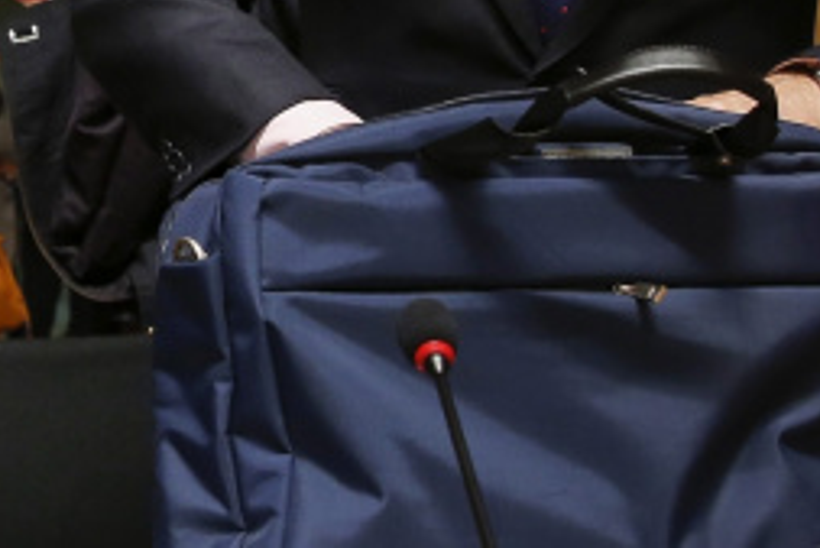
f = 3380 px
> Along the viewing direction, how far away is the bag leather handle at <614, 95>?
65.7 inches
